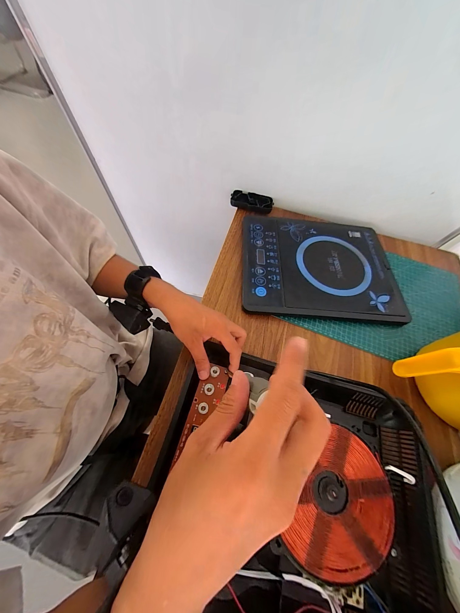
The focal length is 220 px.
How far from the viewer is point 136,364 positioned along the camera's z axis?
477 mm

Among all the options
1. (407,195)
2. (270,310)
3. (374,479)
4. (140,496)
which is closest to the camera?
(140,496)

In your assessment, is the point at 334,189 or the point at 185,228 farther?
the point at 185,228

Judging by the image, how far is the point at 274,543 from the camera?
24.7 cm

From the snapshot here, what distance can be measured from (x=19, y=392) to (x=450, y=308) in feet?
2.462

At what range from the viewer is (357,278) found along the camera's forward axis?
1.569ft

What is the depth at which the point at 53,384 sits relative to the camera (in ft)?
0.806

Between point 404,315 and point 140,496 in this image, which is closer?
point 140,496

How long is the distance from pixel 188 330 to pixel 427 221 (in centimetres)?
67.0

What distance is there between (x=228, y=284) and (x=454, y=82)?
446 mm

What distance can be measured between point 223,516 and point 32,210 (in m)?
0.314

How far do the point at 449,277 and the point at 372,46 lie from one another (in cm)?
52.4

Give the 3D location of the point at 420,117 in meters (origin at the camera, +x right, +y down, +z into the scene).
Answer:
(0.313, -0.312, 0.358)

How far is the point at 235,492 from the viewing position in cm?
10.8

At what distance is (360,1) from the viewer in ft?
0.583

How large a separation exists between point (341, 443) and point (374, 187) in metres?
0.549

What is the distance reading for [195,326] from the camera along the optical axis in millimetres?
303

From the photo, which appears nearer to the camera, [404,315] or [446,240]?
[404,315]

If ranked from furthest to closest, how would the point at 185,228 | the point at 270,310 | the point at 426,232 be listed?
the point at 185,228
the point at 426,232
the point at 270,310

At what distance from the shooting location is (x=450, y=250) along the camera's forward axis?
606 mm

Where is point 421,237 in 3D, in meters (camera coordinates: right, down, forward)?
(0.531, -0.191, 0.605)

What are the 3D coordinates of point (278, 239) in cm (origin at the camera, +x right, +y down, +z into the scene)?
(11.6, -16.0, 51.7)

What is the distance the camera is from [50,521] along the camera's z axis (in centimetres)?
36.7
